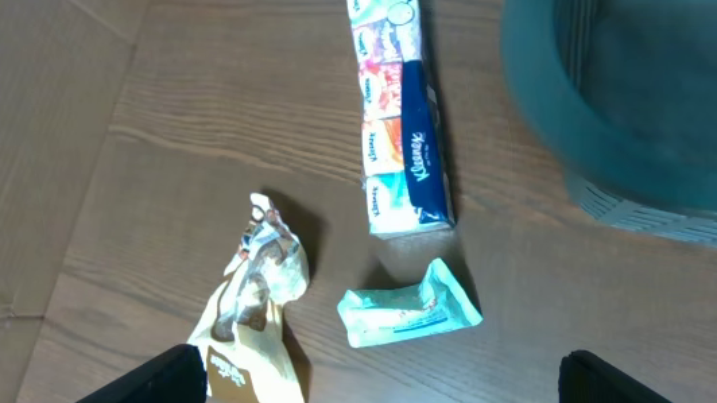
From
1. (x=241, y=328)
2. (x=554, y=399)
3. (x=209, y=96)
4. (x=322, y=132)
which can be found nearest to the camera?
(x=554, y=399)

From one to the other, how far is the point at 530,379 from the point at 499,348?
37 mm

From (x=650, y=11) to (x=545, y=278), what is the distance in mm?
258

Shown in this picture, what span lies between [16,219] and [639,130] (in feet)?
2.197

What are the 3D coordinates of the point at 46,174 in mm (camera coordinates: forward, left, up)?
(552, 380, 33)

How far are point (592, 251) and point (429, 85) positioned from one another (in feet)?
0.709

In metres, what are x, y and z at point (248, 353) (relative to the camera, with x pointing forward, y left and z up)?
(0.417, 0.104, -0.145)

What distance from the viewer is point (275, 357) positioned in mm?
426

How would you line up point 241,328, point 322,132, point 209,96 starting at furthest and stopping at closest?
point 209,96
point 322,132
point 241,328

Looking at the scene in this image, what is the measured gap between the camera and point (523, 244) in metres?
0.403

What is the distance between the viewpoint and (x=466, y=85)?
45.6cm

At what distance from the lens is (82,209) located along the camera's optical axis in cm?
60.0

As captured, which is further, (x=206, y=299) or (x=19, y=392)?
(x=19, y=392)

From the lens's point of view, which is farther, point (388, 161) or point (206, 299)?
point (206, 299)

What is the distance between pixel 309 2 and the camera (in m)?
0.549

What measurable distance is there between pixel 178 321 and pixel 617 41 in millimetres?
541

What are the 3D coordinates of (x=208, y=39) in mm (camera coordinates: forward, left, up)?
(591, 196, 212)

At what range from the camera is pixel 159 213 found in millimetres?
554

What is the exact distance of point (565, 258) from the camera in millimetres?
389

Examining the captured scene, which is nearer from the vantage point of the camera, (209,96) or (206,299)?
(206,299)

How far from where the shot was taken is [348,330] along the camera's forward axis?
0.412 m

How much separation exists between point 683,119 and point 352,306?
327 millimetres

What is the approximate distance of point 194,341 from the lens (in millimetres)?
472
